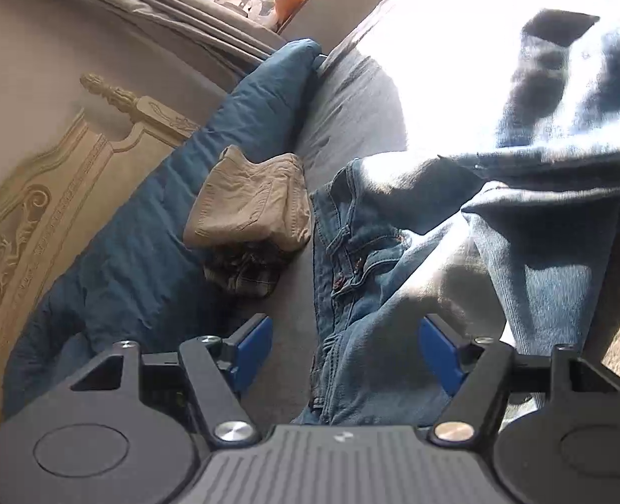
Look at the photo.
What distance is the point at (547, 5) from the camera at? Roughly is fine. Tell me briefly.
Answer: Close to 295 mm.
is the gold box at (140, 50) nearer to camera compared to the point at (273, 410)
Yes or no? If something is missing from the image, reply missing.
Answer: missing
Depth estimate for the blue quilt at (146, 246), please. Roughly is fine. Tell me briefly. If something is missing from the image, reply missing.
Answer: 698 mm from the camera.
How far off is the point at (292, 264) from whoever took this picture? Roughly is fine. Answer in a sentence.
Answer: Its depth is about 566 mm.
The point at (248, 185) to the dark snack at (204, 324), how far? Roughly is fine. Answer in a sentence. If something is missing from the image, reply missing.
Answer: missing
